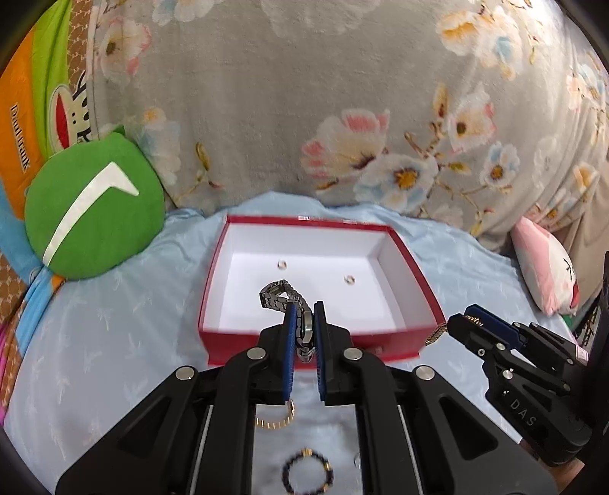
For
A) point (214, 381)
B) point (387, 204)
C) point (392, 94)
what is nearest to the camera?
point (214, 381)

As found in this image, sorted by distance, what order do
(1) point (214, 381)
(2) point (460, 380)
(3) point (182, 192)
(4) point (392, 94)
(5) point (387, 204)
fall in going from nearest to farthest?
(1) point (214, 381), (2) point (460, 380), (4) point (392, 94), (3) point (182, 192), (5) point (387, 204)

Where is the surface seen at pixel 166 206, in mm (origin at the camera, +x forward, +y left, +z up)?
(516, 350, 102)

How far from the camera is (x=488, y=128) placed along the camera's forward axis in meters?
0.394

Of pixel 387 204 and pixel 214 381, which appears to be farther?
pixel 387 204

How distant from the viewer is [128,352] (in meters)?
0.250

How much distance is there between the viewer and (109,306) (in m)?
0.301

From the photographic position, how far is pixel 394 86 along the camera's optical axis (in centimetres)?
35.4

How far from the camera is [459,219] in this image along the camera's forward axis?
61.2 centimetres

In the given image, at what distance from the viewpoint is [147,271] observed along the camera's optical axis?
381mm

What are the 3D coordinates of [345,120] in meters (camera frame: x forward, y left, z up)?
(0.413, -0.081, 0.253)

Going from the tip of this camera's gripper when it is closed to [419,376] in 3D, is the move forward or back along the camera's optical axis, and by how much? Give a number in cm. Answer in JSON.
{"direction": "back", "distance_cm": 7.3}

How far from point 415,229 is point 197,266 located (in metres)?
0.510

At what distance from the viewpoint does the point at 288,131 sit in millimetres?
431

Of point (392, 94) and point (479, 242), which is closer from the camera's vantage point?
point (392, 94)

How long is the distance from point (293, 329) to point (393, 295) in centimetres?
38.0

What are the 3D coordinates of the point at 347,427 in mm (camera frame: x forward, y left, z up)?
(228, -55, -227)

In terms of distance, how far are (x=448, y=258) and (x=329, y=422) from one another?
0.487 m

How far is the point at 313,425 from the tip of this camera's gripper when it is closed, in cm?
20.9

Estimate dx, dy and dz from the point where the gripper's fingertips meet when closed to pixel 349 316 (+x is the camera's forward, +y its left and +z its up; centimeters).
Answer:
(24.9, -7.7, -8.2)

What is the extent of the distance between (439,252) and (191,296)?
1.877 ft

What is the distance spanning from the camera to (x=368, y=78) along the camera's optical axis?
34.4cm

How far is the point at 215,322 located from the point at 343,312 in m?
0.209

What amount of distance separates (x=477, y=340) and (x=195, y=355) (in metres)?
0.329

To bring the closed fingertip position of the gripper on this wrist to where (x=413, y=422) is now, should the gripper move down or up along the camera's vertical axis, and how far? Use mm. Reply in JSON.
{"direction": "down", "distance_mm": 17}

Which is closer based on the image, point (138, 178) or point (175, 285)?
point (175, 285)

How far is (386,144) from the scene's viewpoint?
0.457 m
